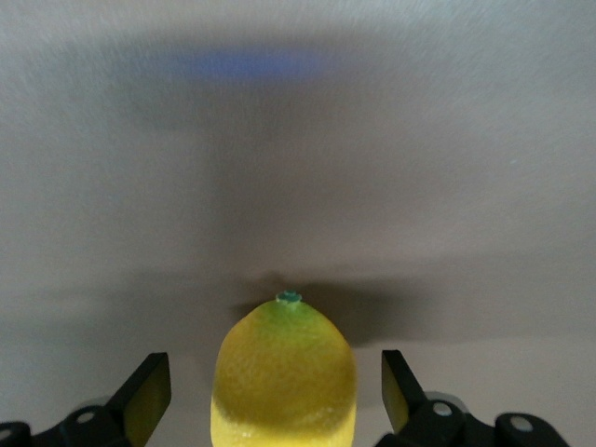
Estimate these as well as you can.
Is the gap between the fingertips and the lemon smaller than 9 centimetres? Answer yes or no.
Yes.

